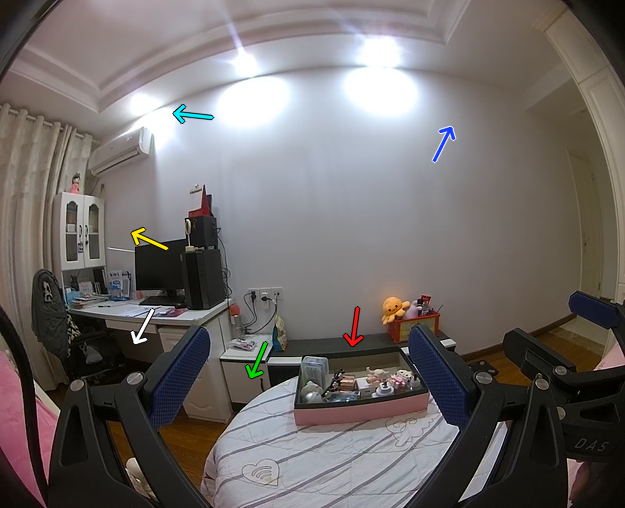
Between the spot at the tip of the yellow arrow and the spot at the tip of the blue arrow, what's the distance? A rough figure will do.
Approximately 2.8 meters.

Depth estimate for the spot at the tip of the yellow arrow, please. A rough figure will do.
Approximately 1.7 meters.

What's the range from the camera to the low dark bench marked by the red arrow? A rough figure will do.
Approximately 1.5 meters.

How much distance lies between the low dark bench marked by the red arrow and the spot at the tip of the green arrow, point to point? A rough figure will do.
Approximately 0.7 meters.

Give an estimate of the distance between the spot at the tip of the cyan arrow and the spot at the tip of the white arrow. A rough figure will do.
Approximately 2.2 meters.

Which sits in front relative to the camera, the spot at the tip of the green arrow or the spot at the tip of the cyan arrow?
The spot at the tip of the green arrow.

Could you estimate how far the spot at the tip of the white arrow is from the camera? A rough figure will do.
Approximately 1.8 meters.

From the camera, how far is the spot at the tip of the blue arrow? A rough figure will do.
Approximately 1.5 meters.

